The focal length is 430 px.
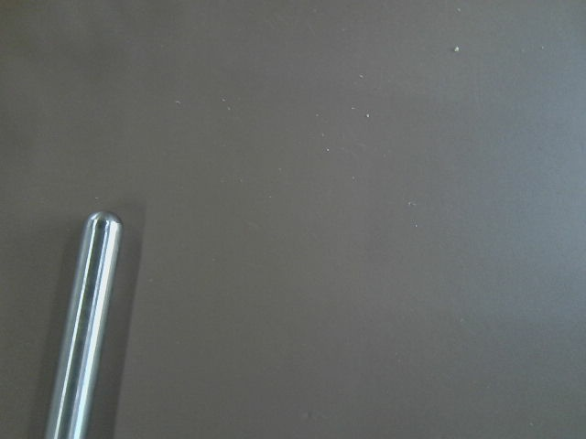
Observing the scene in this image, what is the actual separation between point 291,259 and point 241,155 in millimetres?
82

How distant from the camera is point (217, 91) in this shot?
0.304 m

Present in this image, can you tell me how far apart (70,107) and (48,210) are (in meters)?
0.071

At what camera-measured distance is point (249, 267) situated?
29.5 cm

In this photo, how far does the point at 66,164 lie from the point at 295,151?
6.07 inches

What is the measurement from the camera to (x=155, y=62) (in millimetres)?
298

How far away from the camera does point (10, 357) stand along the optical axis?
263mm

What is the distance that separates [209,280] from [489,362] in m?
0.216

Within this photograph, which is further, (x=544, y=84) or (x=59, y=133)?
(x=544, y=84)

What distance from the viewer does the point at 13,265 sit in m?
0.269

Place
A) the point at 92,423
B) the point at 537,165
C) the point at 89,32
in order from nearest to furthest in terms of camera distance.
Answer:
the point at 92,423 → the point at 89,32 → the point at 537,165

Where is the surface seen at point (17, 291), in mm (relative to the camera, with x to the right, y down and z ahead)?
(-174, 44, 267)

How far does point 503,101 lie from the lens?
34.4cm

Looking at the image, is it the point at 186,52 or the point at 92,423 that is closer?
the point at 92,423

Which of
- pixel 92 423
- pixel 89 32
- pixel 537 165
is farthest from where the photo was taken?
pixel 537 165

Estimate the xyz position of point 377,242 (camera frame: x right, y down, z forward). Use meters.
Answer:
(0.062, 0.015, 0.313)

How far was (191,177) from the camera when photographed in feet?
0.965

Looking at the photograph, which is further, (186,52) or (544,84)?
(544,84)

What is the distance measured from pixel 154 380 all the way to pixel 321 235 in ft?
0.484

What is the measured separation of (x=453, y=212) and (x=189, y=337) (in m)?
0.214

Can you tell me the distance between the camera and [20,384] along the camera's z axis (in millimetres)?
262

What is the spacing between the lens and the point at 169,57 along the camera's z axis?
0.984 ft

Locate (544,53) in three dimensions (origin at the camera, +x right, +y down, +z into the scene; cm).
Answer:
(21.1, -14.2, 35.6)
